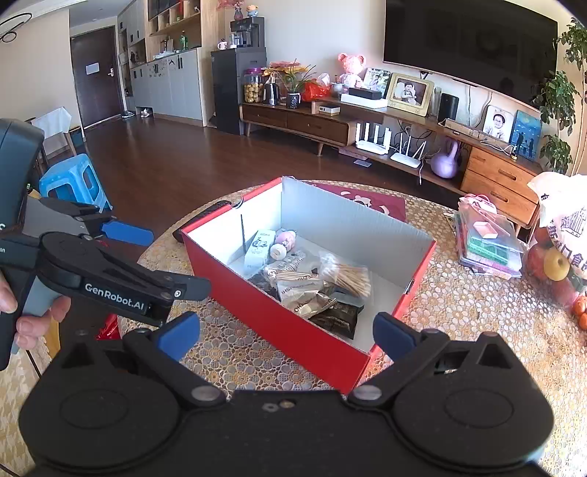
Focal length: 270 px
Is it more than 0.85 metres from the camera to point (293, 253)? No
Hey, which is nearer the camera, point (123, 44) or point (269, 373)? Point (269, 373).
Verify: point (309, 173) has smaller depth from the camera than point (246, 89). Yes
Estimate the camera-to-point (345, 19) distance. Somewhere near 1.51 metres.
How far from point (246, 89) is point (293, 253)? Around 2.31 metres, point to point.
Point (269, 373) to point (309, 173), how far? About 1.73 metres, straight-line.
